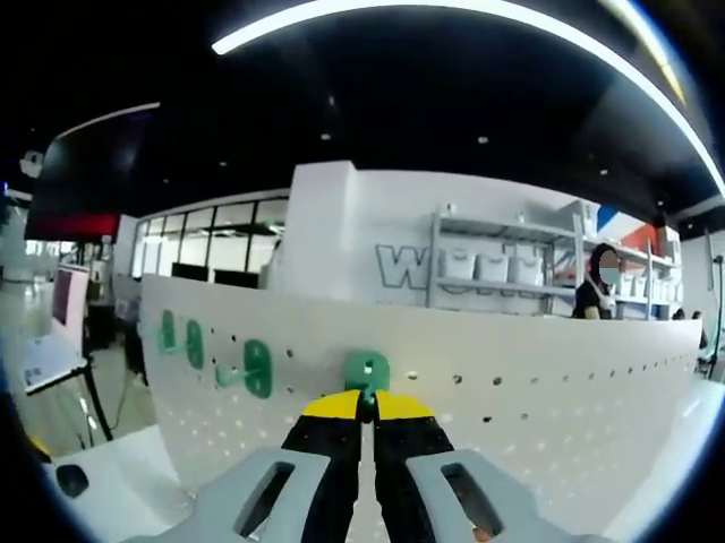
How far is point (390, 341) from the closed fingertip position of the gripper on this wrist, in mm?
22

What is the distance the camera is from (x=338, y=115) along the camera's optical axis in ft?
6.25

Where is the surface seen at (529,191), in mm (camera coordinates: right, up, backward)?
(1969, 1073, -2278)

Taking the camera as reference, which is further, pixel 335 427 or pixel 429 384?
pixel 429 384

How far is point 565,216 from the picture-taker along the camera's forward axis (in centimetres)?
194.1

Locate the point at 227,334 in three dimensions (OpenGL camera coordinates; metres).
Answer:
(-0.106, -0.041, -0.157)

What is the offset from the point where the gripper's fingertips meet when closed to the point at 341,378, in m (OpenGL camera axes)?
(-0.027, -0.004, -0.008)

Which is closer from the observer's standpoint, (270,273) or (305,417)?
(305,417)

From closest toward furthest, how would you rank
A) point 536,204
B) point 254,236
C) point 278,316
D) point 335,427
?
point 335,427, point 278,316, point 536,204, point 254,236

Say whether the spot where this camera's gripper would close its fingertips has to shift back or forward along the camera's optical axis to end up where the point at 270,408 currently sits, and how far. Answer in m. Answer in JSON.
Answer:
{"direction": "forward", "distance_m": 0.019}

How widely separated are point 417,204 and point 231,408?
8.949 feet

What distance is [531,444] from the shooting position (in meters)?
0.10

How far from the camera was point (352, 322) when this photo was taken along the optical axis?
13.5cm

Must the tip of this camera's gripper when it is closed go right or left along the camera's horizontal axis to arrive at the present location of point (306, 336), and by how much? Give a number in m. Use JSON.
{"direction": "left", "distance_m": 0.048}

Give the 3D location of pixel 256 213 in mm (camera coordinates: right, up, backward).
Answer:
(-1845, 1121, -3609)

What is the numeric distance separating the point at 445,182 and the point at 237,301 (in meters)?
2.83

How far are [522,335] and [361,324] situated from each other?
0.307ft

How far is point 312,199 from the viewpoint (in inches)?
102.97

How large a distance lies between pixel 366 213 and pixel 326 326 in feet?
8.92

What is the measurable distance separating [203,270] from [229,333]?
2.93 metres

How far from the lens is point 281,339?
146 mm

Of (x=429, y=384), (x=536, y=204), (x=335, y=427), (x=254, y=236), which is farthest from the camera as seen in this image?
(x=254, y=236)

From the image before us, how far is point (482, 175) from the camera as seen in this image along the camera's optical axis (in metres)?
2.38

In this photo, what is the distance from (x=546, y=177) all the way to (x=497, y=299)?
1.58 metres

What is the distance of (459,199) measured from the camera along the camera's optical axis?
8.184 ft

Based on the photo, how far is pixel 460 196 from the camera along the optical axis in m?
2.49

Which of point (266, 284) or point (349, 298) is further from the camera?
point (349, 298)
